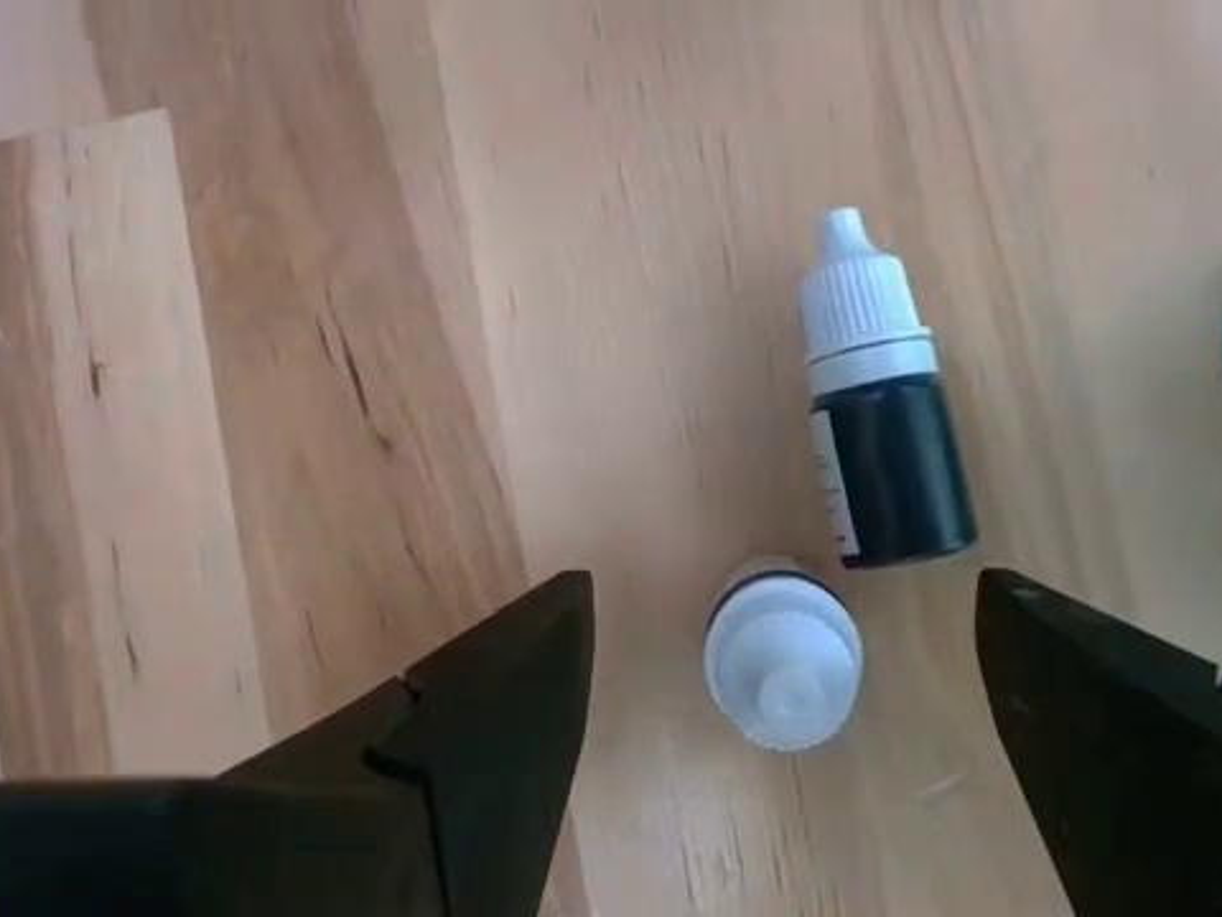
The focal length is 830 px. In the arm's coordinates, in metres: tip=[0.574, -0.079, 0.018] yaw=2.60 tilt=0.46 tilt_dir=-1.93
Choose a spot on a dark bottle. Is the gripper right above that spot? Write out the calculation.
Dark bottle: pixel (889, 436)
Where the gripper would land: (790, 601)
Gap right in the image ≈ 0.013 m
Gap up in the image ≈ 0.021 m
Image right, in the arm's axes = (cos(yaw), sin(yaw)) = (cos(2.60), sin(2.60)) = (-0.857, 0.516)
Image up, in the arm's axes = (-sin(yaw), cos(yaw)) = (-0.516, -0.857)
Move = gap right · image right + gap up · image up = 0.013 · (-0.857, 0.516) + 0.021 · (-0.516, -0.857) = (-0.022, -0.011) m
New position = tip + move = (0.574, -0.079) + (-0.022, -0.011) = (0.552, -0.090) m
Length of the move = √((-0.022)² + (-0.011)²) = 0.025 m
Lined up (within 0.02 m)? 0.025 ≥ 0.02, so no
